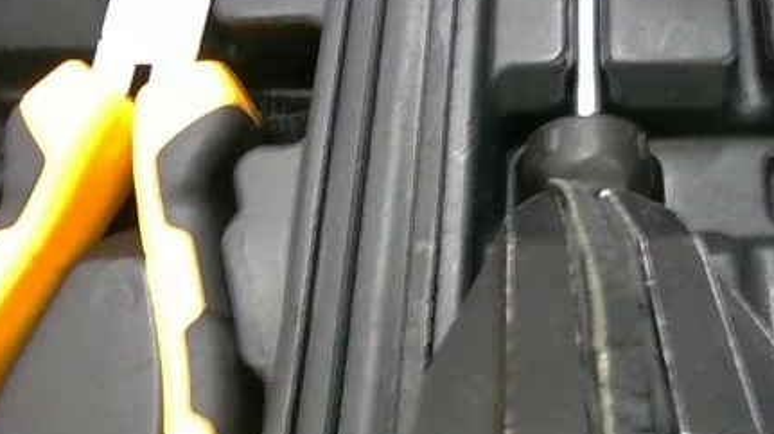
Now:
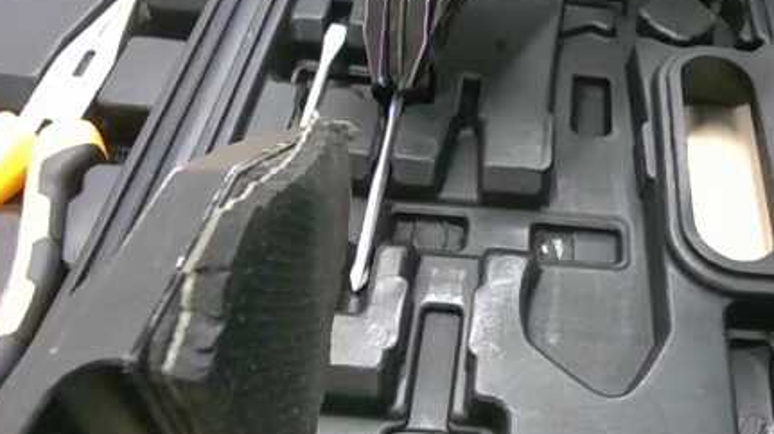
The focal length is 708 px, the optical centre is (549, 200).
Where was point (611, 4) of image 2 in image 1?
out of view
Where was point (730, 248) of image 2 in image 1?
out of view
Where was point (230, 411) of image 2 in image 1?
on the gripper
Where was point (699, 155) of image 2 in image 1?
out of view
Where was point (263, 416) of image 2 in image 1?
on the gripper
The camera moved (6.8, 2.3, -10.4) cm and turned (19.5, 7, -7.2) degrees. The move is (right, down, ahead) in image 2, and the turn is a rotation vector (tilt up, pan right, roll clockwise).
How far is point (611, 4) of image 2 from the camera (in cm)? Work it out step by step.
Same point in image 1: out of view, so can't triangulate
Depth ≈ 29.7 cm
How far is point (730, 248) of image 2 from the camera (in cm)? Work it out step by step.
Same point in image 1: out of view, so can't triangulate
Depth ≈ 22.6 cm
